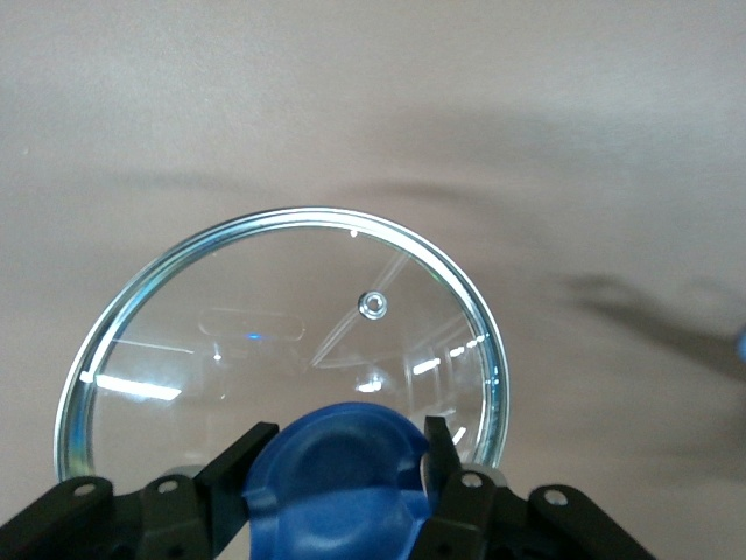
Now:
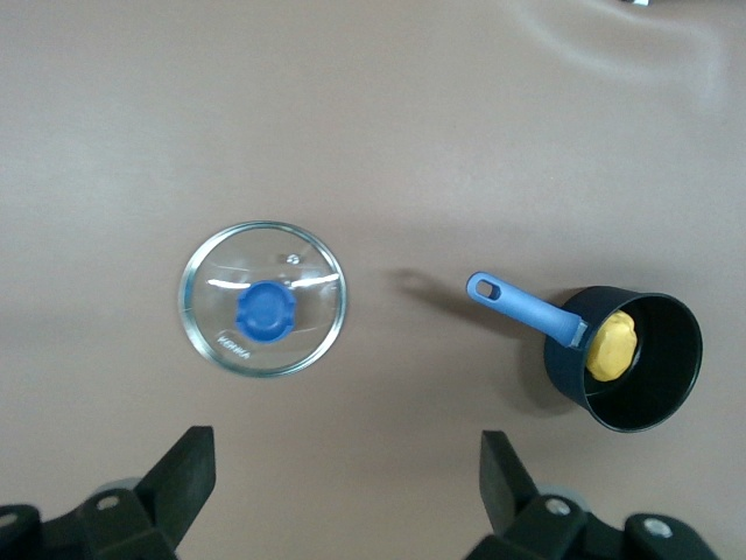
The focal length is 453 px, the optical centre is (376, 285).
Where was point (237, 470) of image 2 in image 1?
hidden
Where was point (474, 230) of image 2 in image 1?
[729, 219]
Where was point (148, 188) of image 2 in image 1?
[225, 138]
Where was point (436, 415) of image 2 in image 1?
[606, 473]
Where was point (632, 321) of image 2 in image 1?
out of view
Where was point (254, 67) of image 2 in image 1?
out of view
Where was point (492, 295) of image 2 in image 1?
out of view
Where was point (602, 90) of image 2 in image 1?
out of view
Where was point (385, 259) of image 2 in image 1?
[573, 259]
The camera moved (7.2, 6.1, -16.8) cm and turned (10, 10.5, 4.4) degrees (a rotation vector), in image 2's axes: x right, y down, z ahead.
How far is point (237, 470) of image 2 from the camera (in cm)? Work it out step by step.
Same point in image 1: hidden, so can't triangulate
Depth ≈ 51.9 cm
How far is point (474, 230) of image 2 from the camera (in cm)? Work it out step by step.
Same point in image 1: (729, 219)
Lens distortion: small
Corrected for the turn = (729, 219) rotated by (-10, -10.5, -4.4) degrees = (605, 281)
Parallax in x = 605 - 474 = 131 px
Pixels from centre = 605 - 376 = 229 px
Depth = (focal length * move right - pixels from centre * move ahead) / parallax = (453 * 7.2 - 229 * (-16.8)) / 131 = (3261.6 - (-3847.2)) / 131 = 7108.8 / 131 = 54.3 cm
